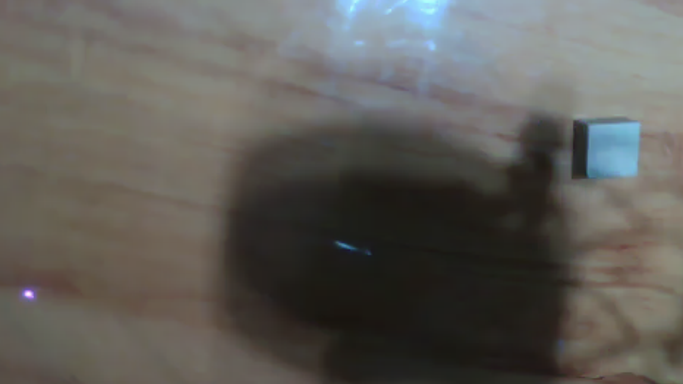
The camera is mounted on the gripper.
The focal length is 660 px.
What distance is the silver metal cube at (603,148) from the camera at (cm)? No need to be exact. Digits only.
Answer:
38
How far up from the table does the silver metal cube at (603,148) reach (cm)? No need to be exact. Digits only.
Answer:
3
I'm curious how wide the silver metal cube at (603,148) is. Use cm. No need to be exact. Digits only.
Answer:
4
